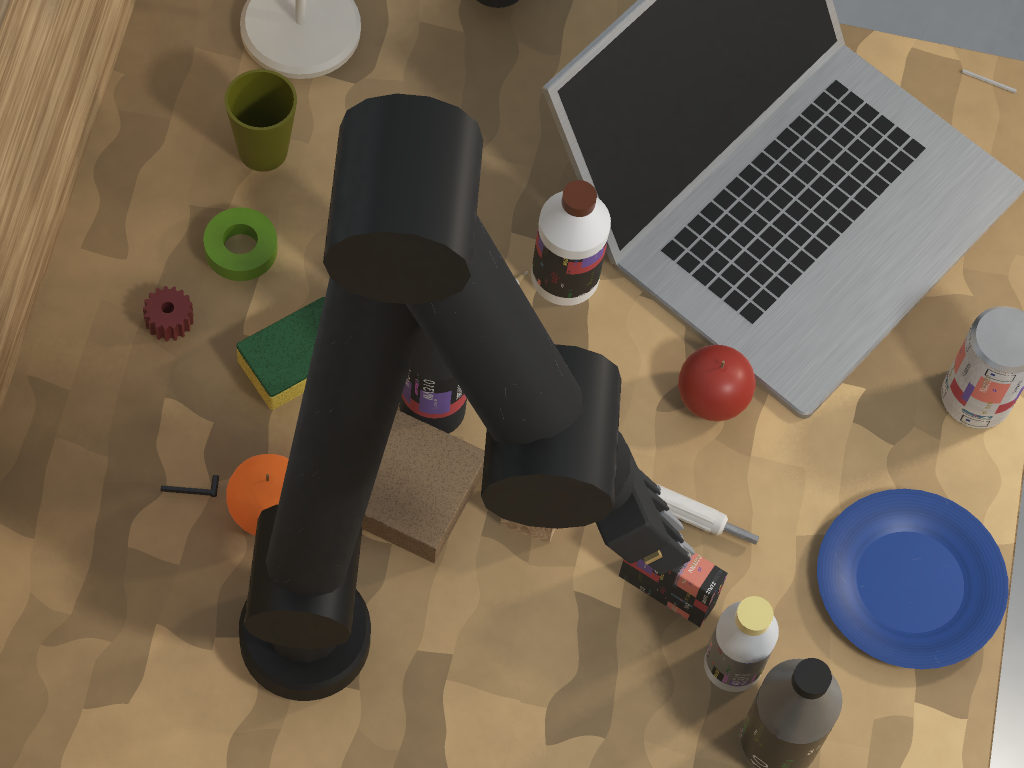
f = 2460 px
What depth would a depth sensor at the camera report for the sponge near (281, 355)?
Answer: 2.19m or so.
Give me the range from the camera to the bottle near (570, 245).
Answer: Roughly 2.17m from the viewpoint.
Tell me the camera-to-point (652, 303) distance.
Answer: Around 2.27m.
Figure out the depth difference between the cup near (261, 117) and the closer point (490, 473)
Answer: 0.75m, approximately.
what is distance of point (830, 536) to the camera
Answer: Estimated at 2.17m.
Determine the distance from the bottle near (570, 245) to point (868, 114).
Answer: About 0.38m.
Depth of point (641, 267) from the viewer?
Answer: Approximately 2.28m.
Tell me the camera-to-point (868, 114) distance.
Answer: Looks like 2.37m.
